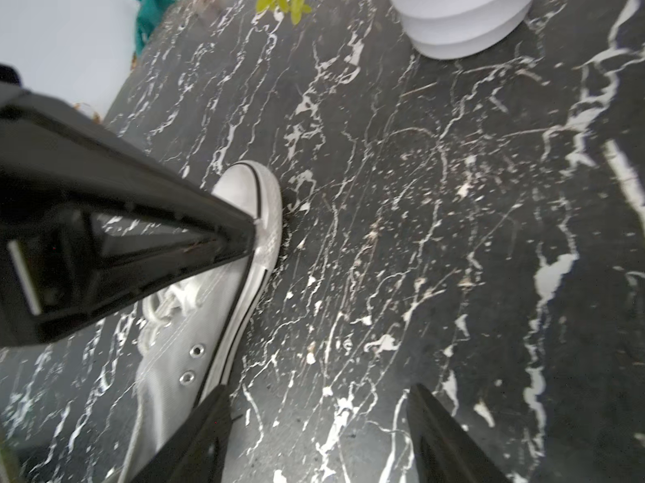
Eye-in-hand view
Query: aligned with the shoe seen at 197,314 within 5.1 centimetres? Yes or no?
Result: no
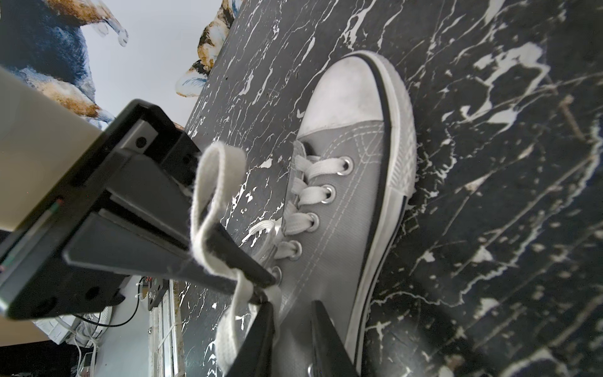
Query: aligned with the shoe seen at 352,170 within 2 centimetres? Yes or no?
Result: no
